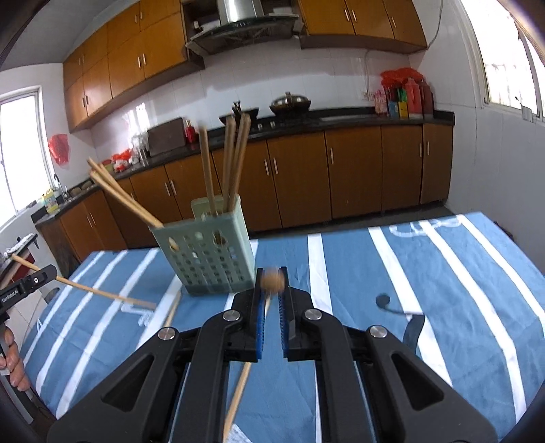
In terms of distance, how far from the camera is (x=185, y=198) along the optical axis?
4.898 feet

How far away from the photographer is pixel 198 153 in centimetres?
133.5

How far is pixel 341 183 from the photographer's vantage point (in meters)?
1.426

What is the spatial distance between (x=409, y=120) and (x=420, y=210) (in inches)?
30.82

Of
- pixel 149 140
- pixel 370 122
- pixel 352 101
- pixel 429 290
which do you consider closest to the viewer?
pixel 429 290

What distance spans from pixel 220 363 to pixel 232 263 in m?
0.248

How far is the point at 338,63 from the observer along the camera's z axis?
1.446m

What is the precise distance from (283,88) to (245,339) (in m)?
1.955

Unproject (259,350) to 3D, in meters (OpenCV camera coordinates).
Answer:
(-0.005, 0.047, 0.066)

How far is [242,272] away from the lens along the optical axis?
30.9cm

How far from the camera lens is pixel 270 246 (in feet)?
1.409

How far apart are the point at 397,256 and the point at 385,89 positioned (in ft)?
6.115

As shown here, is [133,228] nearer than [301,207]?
No

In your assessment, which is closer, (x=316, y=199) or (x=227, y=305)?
(x=227, y=305)

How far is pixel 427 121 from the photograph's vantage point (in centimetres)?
113.9

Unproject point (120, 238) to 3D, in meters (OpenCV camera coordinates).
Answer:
(-1.474, 0.169, 1.646)

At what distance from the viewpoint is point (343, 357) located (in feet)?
0.179
